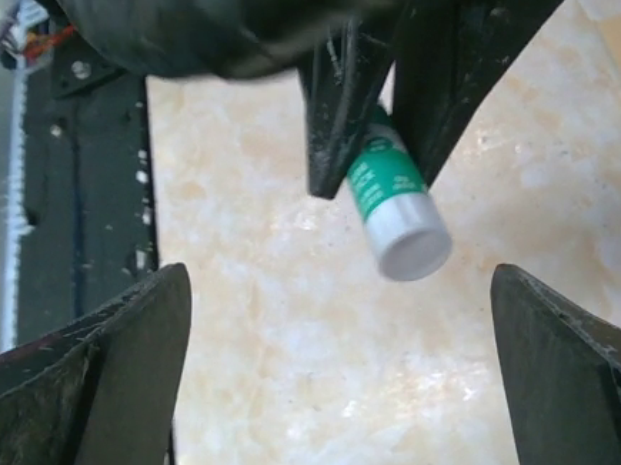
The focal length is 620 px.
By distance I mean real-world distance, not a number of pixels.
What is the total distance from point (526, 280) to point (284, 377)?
25.0 cm

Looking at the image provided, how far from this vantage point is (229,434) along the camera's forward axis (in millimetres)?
365

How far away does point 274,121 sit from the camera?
41.9cm

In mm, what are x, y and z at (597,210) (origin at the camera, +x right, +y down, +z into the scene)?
(149, -11, 310)

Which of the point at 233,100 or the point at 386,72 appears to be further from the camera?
the point at 233,100

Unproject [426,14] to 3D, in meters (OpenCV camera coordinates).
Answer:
(0.033, -0.062, 0.170)

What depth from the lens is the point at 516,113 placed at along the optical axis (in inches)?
13.57

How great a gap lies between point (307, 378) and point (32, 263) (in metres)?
0.240

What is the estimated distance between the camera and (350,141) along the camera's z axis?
0.160 metres

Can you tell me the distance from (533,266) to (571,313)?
0.716 ft

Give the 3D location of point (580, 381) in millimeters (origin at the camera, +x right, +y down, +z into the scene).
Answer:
(40, 22, 90)

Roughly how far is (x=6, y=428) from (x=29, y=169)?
0.476 meters

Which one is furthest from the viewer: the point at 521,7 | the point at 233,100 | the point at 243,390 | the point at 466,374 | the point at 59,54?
the point at 59,54

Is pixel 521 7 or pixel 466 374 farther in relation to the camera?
pixel 466 374

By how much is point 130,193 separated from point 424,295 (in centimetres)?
23.3

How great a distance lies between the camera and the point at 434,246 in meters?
0.149

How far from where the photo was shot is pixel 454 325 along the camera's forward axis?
0.326 meters

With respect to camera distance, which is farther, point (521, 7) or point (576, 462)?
point (521, 7)

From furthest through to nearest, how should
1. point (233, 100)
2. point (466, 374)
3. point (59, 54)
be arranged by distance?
1. point (59, 54)
2. point (233, 100)
3. point (466, 374)

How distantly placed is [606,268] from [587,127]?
8.0cm

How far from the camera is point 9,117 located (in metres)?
0.537

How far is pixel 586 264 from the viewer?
30.5 centimetres

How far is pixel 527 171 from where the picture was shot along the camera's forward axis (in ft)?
1.088
